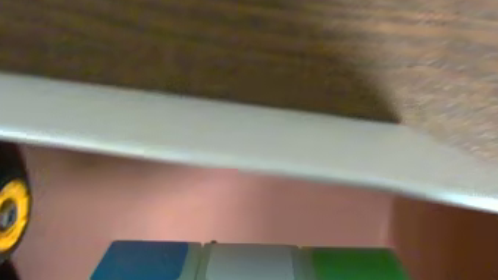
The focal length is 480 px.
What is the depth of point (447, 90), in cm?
15.6
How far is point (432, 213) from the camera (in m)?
0.157
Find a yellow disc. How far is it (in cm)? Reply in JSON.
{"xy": [8, 223], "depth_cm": 15.3}
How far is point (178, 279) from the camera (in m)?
0.085
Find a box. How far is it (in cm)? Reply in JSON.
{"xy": [53, 126], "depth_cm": 8.5}
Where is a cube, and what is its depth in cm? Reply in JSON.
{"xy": [243, 269], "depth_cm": 8.7}
